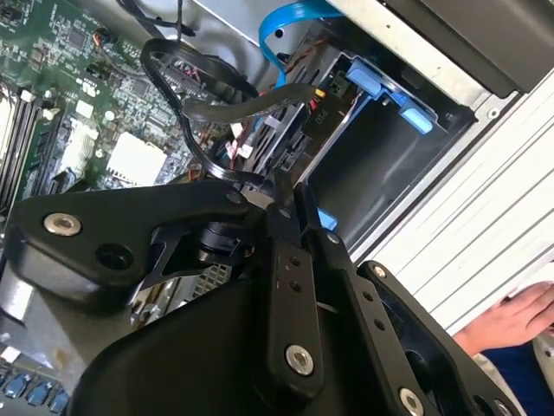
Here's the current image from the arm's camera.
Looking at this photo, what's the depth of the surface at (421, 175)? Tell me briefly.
Maybe 17 centimeters.

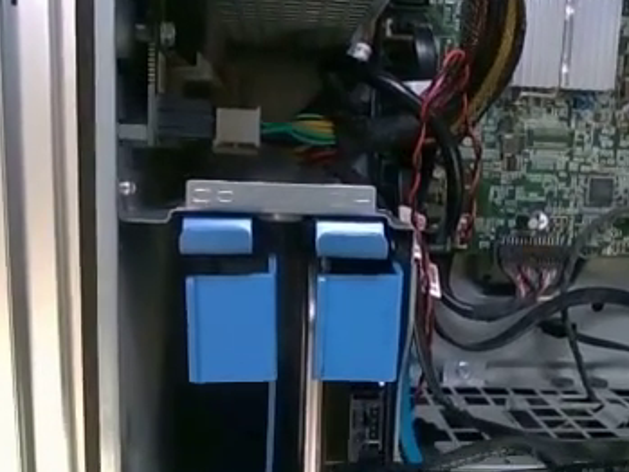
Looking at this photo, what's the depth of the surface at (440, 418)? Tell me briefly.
Maybe 28 centimeters.

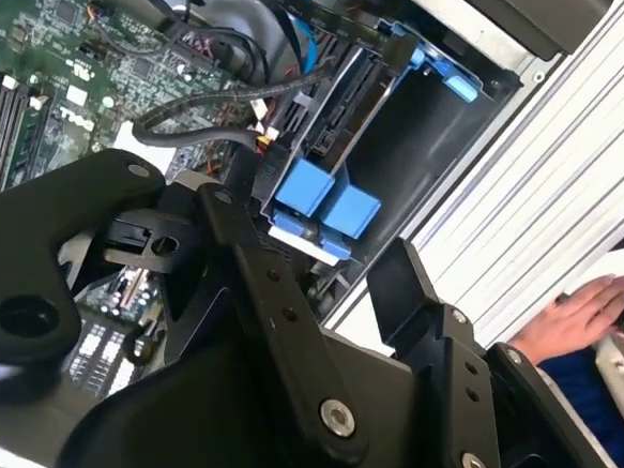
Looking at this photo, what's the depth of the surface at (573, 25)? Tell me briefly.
Maybe 17 centimeters.

